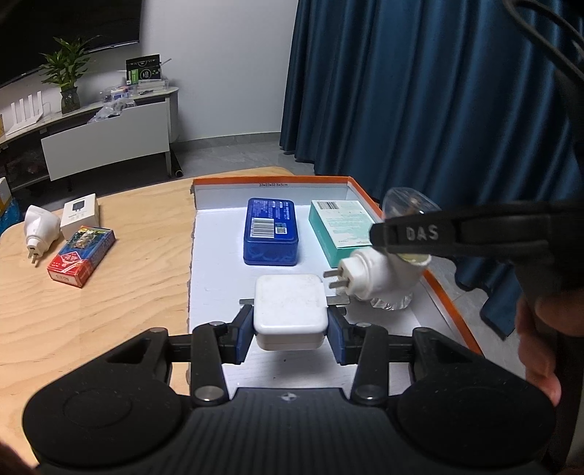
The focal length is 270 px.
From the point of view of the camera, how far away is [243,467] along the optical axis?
0.04 metres

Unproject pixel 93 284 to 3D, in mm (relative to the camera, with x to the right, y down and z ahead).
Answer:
(-216, 37, 238)

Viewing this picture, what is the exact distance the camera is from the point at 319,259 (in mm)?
307

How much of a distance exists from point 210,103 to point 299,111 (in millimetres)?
530

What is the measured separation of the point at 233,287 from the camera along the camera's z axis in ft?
0.86

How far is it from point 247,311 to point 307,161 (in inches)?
59.28

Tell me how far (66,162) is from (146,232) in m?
0.98

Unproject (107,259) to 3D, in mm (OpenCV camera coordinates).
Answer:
(-218, 11, 269)

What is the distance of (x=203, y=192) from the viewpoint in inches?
13.62

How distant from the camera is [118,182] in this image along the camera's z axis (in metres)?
1.16

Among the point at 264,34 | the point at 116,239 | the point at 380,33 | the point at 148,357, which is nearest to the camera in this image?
the point at 148,357

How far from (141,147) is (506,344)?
1593mm

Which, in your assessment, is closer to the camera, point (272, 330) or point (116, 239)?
point (272, 330)

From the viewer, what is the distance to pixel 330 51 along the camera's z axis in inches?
43.41

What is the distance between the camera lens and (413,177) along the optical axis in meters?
0.96

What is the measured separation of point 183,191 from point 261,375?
1.038ft

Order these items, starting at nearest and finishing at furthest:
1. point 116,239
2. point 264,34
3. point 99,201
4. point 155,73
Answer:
point 116,239 → point 99,201 → point 155,73 → point 264,34

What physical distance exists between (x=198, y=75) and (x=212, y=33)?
268mm

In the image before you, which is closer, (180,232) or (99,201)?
(180,232)

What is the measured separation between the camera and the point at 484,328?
0.71 metres

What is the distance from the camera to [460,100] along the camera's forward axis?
25.56 inches

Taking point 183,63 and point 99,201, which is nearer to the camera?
point 99,201

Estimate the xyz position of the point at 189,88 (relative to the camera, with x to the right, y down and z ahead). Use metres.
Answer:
(-0.584, -0.923, 1.275)
